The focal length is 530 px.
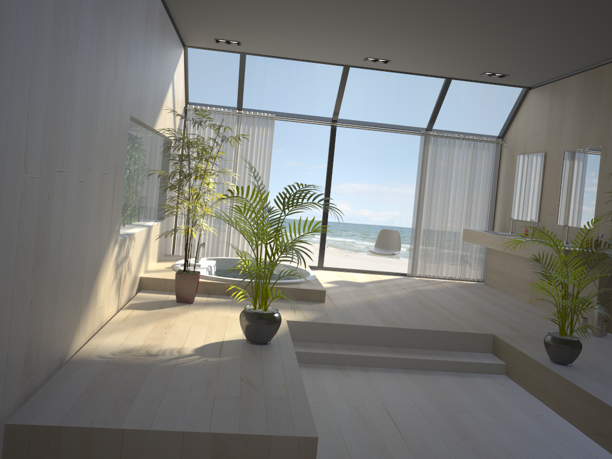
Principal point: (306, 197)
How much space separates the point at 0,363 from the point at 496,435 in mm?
2736

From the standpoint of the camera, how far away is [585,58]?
555cm

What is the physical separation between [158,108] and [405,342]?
3.22m

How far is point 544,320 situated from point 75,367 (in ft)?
14.9

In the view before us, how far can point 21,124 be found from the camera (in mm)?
2194

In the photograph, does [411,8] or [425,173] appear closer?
[411,8]

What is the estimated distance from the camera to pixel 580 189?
19.1 ft

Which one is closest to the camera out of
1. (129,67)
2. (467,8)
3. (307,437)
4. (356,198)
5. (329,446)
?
(307,437)

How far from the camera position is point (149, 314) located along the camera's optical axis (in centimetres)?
424

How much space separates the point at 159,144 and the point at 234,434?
13.2ft

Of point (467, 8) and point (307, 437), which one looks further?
point (467, 8)

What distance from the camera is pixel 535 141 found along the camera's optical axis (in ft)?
22.4

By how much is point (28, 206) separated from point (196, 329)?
6.23ft

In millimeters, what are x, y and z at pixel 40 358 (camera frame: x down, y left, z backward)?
(813, 1337, -2669)

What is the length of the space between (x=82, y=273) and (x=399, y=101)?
15.6 metres

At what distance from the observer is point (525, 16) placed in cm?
450

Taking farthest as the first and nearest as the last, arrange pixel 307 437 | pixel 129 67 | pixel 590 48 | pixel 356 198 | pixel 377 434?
pixel 356 198
pixel 590 48
pixel 129 67
pixel 377 434
pixel 307 437

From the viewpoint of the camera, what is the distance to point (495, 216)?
25.4 ft

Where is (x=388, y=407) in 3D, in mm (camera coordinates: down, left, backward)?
(1379, -545, -3482)

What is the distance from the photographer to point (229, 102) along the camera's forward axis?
1719 cm

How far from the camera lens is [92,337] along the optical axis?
350 centimetres

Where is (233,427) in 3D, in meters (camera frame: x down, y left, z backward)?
(1.05, 0.33, -2.41)
